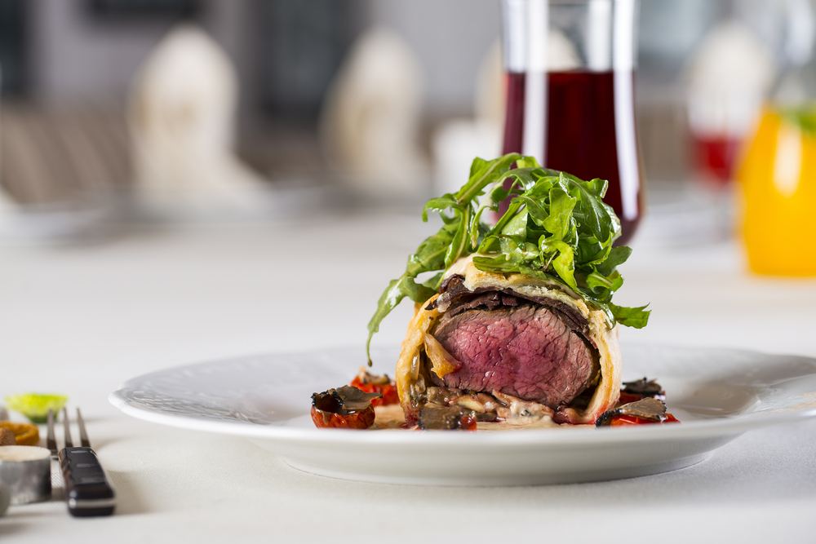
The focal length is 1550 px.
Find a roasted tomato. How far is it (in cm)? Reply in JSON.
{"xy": [637, 413], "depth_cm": 63.3}
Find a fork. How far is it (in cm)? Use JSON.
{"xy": [81, 471], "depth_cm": 60.4}
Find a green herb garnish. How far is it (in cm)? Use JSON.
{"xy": [523, 236], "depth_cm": 68.4}
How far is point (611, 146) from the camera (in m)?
0.91
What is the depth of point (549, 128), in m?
0.91
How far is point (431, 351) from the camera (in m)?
0.71
